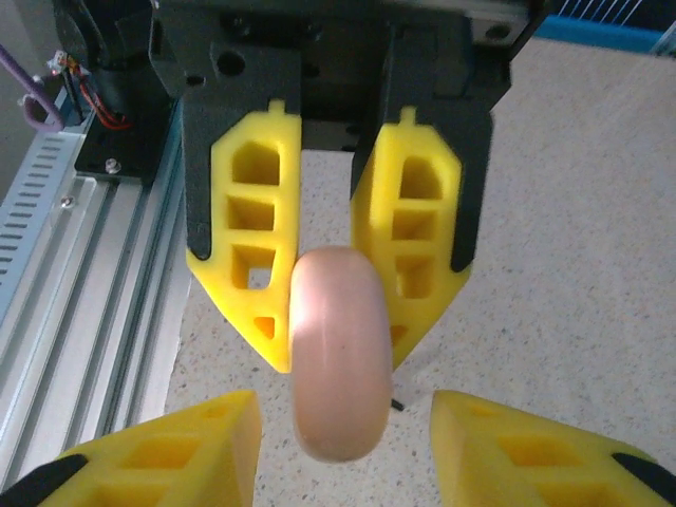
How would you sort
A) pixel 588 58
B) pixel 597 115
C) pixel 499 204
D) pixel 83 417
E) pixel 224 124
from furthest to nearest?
pixel 588 58 → pixel 597 115 → pixel 499 204 → pixel 83 417 → pixel 224 124

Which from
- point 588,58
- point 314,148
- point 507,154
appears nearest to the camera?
point 314,148

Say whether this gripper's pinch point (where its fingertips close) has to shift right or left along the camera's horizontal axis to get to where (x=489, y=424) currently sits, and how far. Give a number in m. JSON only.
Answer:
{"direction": "right", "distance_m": 0.025}

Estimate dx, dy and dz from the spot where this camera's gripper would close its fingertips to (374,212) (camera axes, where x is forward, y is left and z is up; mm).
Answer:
(2, -7, 45)

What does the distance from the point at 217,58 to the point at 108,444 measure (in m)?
0.08

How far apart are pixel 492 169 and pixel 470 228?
15.97 inches

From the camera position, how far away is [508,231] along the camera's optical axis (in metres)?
0.43

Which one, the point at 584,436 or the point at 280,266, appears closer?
the point at 584,436

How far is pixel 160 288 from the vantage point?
0.35m

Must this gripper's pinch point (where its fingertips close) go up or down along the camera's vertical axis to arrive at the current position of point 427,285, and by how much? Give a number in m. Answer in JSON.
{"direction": "up", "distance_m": 0.028}

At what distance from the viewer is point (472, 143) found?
9.3 centimetres

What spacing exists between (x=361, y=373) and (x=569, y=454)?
3.6 centimetres

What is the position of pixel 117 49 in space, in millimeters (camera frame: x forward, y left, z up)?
(330, 179, 168)

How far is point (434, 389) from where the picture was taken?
1.109ft

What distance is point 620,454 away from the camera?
6.2cm

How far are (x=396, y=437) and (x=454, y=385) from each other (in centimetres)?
6.6

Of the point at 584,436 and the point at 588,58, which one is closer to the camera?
the point at 584,436

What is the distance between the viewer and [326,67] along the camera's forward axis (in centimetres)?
10.4

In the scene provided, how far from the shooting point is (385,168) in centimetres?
9.3

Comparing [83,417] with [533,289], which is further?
[533,289]

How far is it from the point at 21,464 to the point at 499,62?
14.06 inches

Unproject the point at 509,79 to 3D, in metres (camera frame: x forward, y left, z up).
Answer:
(0.118, -0.049, 0.051)

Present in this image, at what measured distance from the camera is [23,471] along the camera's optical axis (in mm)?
271

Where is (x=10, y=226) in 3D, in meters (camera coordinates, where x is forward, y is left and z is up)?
(0.349, 0.281, 0.027)

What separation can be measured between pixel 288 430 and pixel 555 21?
727mm

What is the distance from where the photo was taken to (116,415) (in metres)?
0.30

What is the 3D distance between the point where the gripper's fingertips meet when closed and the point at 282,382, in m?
0.24
